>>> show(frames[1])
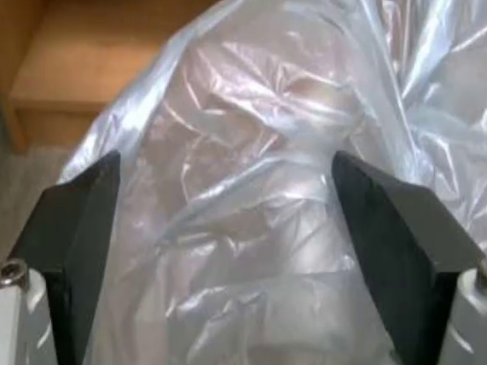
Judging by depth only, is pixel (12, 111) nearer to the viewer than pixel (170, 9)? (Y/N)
Y
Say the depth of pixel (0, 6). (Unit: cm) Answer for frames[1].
about 38 centimetres
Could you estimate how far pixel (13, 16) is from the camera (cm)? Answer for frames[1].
about 41 centimetres
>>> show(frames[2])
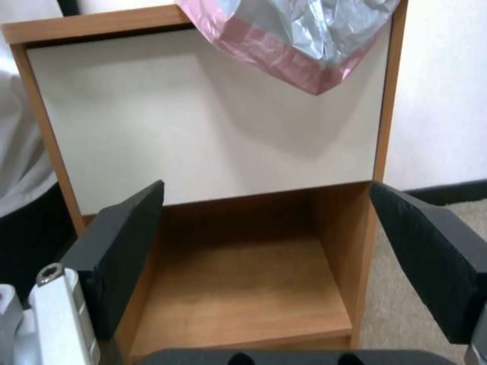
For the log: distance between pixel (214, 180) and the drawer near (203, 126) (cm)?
about 5 centimetres
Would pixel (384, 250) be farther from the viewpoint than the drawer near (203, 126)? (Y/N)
Y
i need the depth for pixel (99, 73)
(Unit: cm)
about 24 centimetres
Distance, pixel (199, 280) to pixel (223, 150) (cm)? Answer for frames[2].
about 29 centimetres
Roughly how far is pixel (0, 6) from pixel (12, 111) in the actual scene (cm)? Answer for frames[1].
about 9 centimetres
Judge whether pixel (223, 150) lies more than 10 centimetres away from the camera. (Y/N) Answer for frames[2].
Y
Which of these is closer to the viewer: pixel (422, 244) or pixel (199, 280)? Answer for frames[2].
pixel (422, 244)
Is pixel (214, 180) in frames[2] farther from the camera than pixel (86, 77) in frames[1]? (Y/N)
N
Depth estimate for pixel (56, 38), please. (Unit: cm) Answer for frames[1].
about 47 centimetres
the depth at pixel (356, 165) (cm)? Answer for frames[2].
about 29 centimetres
